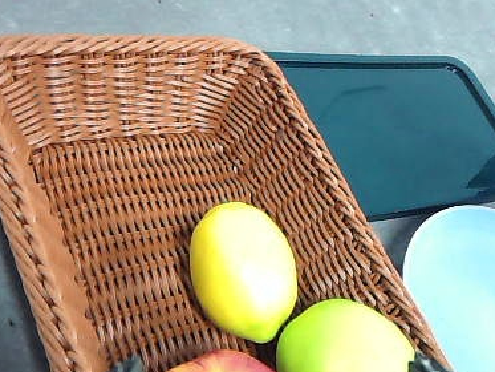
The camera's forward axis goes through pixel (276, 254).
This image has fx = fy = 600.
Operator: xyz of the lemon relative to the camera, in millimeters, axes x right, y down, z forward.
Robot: (-17, 8, 305)
